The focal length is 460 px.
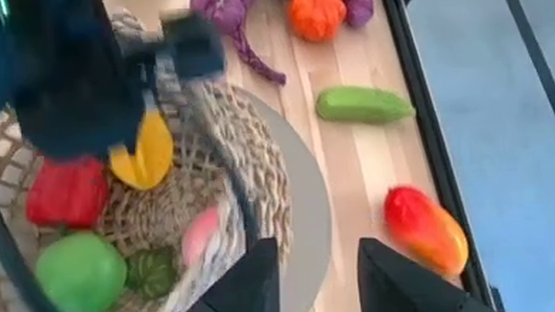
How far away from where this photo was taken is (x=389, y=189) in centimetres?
59.7

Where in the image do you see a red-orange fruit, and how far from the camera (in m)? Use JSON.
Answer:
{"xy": [425, 226], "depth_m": 0.532}

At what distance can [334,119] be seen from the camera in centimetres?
62.4

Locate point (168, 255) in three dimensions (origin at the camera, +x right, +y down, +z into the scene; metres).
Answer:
(-0.117, 0.107, 0.482)

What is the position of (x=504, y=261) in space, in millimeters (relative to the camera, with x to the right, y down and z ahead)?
(769, 359, 1539)

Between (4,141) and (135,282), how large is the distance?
0.660 ft

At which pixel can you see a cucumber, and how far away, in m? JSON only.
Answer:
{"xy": [365, 105], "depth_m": 0.606}

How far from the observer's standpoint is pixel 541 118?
1859mm

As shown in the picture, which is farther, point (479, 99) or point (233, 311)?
point (479, 99)

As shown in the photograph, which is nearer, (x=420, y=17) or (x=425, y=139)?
(x=425, y=139)

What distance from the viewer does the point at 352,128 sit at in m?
0.626

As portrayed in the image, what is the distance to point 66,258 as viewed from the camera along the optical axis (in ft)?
1.326

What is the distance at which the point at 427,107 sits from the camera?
2.139ft

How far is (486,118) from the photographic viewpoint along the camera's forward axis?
179.8 cm

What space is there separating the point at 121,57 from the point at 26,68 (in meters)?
0.048

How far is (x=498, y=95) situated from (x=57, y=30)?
1.928 meters

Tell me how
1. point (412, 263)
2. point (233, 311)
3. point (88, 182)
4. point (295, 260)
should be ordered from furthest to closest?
point (295, 260) > point (88, 182) > point (412, 263) > point (233, 311)

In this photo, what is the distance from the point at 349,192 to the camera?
585mm

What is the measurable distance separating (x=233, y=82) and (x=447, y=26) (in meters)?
1.631
